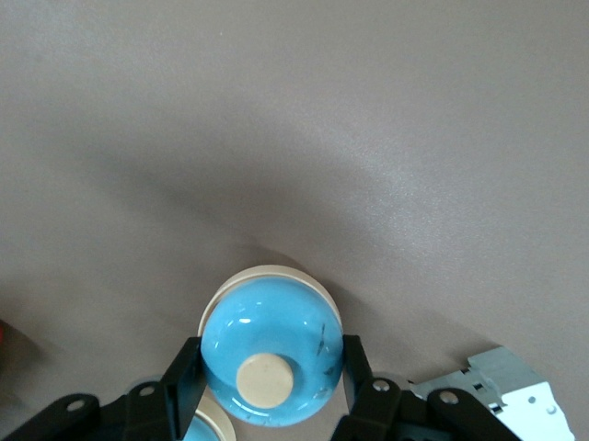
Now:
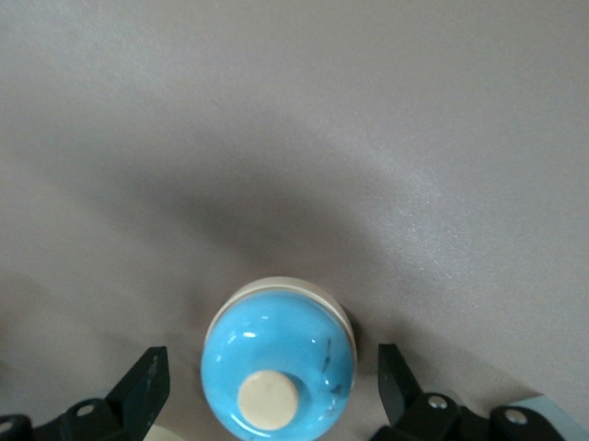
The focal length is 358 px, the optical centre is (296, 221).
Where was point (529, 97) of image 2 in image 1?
[486, 104]
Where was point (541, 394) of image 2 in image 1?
[500, 346]
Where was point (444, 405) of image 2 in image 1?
on the gripper
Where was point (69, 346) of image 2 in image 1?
[108, 328]
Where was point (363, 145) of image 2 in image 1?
[350, 149]
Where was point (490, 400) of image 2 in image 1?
[460, 353]
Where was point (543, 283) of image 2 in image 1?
[500, 256]
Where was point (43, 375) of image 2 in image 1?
[88, 353]
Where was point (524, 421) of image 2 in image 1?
on the gripper
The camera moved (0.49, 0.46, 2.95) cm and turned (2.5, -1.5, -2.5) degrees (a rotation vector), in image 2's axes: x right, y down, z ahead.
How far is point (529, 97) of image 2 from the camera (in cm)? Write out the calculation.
Same point in image 1: (486, 104)
Lens distortion: small
Without the rotation = (486, 104) rotated by (-2.5, 1.5, 2.5) degrees = (500, 128)
Parallax in y = 128 - 97 = 31 px
Pixels from centre = 128 - 221 = -93 px
Depth = (focal length · move down - pixels from centre · move ahead) / parallax = (358 · 0.46 - (-93) · 2.95) / 31 = (164.68 - (-274.35)) / 31 = 439.03 / 31 = 14.2 cm
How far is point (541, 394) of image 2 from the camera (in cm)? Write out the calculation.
Same point in image 1: (500, 346)
Lens distortion: small
Without the rotation = (500, 346) rotated by (-2.5, 1.5, 2.5) degrees = (510, 375)
Parallax in x = 510 - 541 = -31 px
Pixels from centre = 510 - 296 = 214 px
Depth = (focal length · move right - pixels from centre · move ahead) / parallax = (358 · 0.49 - 214 · 2.95) / (-31) = (175.42 - 631.3) / (-31) = -455.88 / (-31) = 14.7 cm
